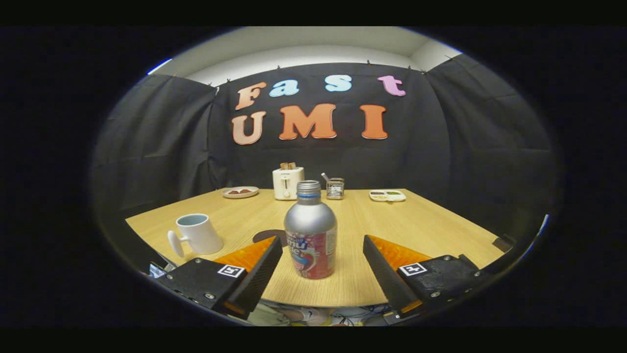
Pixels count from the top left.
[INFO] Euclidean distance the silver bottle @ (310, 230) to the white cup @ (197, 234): 23 centimeters
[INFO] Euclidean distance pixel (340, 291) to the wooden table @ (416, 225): 31 centimeters
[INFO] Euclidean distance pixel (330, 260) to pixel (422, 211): 44 centimeters
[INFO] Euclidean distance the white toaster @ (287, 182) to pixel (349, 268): 54 centimeters
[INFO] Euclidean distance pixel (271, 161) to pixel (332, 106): 57 centimeters
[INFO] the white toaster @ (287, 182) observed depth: 70 centimeters
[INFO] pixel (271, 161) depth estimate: 100 centimeters
